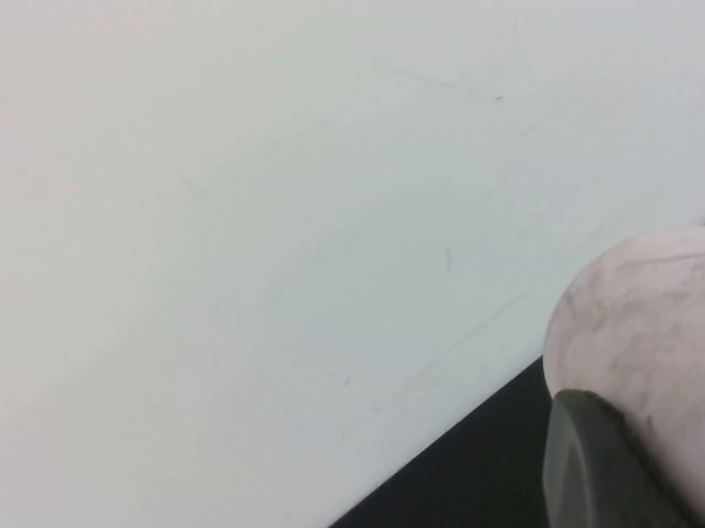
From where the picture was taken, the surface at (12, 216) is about 12.0 inches away.
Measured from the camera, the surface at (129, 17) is 12.0 inches away.
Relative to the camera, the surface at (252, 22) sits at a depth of 12.4 inches.
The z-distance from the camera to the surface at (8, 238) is 12.1 inches.
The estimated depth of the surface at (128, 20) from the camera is 12.0 inches.
